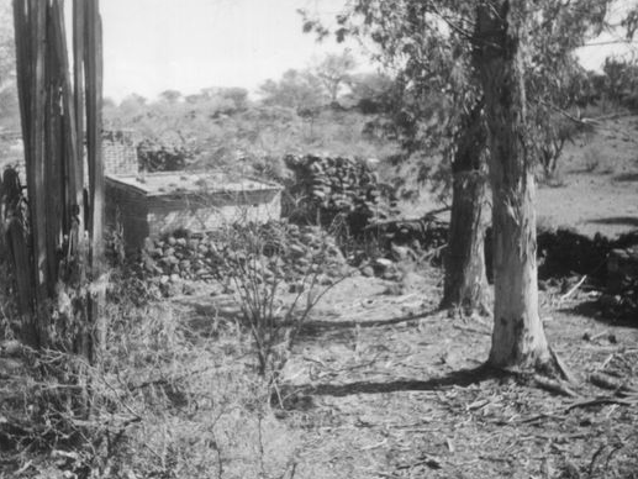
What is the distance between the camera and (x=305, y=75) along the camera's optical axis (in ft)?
139

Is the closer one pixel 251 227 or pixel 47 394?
pixel 47 394

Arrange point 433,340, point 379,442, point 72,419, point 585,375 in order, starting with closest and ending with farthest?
point 72,419 → point 379,442 → point 585,375 → point 433,340

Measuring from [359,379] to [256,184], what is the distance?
18.9 feet

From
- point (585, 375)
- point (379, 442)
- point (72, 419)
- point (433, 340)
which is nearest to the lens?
point (72, 419)

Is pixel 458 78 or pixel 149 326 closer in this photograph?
pixel 149 326

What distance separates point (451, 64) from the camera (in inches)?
301

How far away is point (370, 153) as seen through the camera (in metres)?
22.2

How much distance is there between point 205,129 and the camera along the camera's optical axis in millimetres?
26741

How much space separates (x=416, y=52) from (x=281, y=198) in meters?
6.79

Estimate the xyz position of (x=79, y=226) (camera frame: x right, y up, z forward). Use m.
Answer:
(-1.81, 0.10, 5.29)

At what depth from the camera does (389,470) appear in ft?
17.6

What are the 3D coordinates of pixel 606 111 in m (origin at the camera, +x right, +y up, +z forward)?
(4.68, 2.08, 11.65)

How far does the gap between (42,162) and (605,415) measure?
4.97m

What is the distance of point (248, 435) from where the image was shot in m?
5.33

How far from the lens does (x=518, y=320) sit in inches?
269

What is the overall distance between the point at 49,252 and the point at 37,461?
154cm

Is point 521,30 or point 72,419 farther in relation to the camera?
point 521,30

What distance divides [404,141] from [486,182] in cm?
142

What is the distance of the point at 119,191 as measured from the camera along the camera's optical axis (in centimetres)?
1514

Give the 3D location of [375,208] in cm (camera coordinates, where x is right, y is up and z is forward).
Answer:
(131, 73, 1637)

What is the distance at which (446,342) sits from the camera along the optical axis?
8.51 metres

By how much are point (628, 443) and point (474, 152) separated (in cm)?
434
